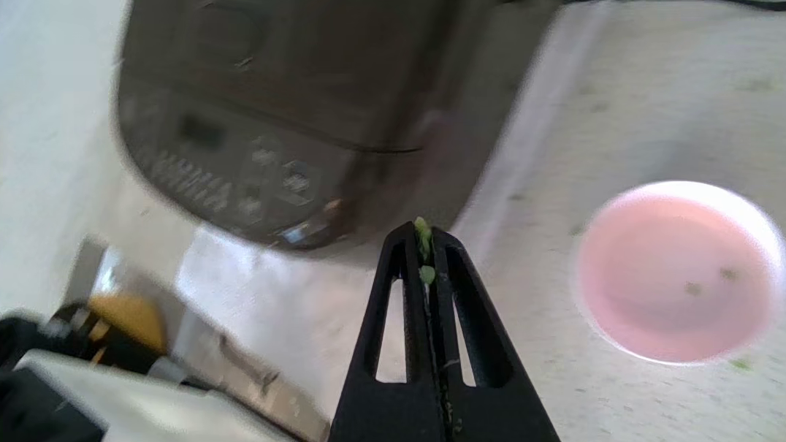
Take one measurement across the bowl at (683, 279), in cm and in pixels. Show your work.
True span ≈ 12.6 cm
Endpoints: (683, 181), (683, 364)
Span in the image = 364 - 181 = 183 px
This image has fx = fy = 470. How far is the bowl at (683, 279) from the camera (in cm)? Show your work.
Distance from the camera = focal length · true span / span in the image = 470 · 12.6 / 183 = 32.4 cm
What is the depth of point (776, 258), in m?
0.305
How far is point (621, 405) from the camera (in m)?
0.351
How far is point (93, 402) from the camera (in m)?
0.285
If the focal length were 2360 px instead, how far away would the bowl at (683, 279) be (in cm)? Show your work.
Distance from the camera = focal length · true span / span in the image = 2360 · 12.6 / 183 = 162.5 cm
